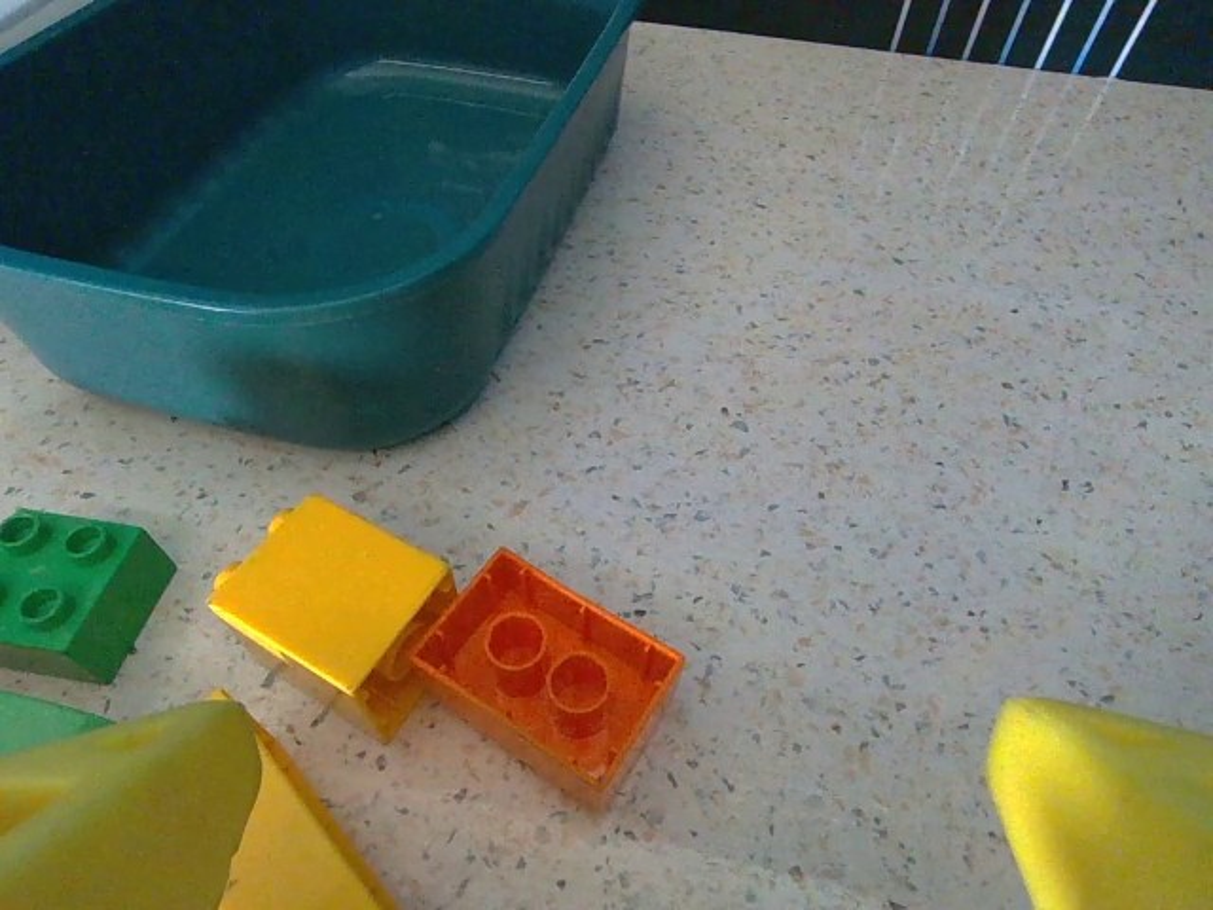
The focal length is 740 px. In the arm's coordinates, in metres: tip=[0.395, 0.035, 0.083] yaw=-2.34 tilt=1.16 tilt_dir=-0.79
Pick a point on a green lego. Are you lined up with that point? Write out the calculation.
Green lego: at (82, 582)
Where the gripper would land if lowered vertically: (601, 865)
Error right in the picture ≈ -0.116 m
Error up in the picture ≈ 0.051 m
Picture right, in the arm's axes = (cos(yaw), sin(yaw)) = (cos(-2.34), sin(-2.34)) = (-0.696, -0.718)
Picture up, in the arm's axes = (-sin(yaw), cos(yaw)) = (0.718, -0.696)
Move = error right * picture right + error up * picture up = -0.116 * (-0.696, -0.718) + 0.051 * (0.718, -0.696) = (0.117, 0.048) m
Target = tip + move = (0.395, 0.035) + (0.117, 0.048) = (0.512, 0.083) m
Distance to move = sqrt(0.117^2 + 0.048^2) = 0.126 m
Lined up (within 0.02 m)? 0.126 >= 0.02, so no
